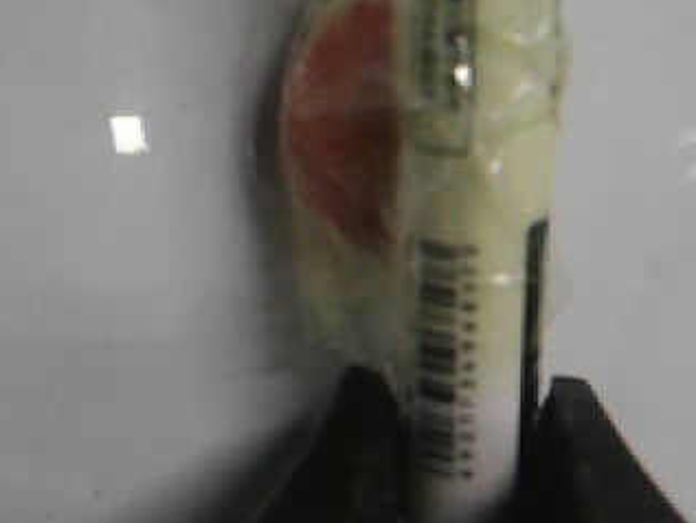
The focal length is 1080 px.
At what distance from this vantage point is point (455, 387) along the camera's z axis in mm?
92

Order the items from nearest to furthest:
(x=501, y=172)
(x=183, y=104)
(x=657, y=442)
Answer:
(x=501, y=172), (x=183, y=104), (x=657, y=442)

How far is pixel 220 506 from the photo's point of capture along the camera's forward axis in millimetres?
116

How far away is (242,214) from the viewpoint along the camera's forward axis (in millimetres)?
109

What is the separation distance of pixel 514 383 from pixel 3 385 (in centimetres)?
4.8

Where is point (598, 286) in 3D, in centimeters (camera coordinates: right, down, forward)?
(2.8, 0.3, 12.2)

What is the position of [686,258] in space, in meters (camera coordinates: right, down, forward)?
(0.039, 0.000, 0.123)

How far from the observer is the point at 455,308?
0.291ft

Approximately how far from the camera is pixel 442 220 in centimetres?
8.6

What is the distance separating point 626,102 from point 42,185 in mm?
61

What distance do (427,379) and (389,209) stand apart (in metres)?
0.015

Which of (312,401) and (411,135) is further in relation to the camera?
(312,401)

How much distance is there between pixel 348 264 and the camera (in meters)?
0.100

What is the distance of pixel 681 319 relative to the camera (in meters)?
0.125

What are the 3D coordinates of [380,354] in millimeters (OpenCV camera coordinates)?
(3, 9, 106)

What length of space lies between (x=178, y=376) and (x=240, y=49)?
0.107ft

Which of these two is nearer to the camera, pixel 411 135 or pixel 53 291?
pixel 411 135

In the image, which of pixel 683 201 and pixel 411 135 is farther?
pixel 683 201

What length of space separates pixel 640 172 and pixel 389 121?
41 millimetres

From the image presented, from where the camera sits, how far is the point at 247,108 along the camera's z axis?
0.107 m

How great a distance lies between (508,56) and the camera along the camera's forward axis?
0.080 metres

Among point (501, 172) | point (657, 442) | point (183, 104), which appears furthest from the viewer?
point (657, 442)
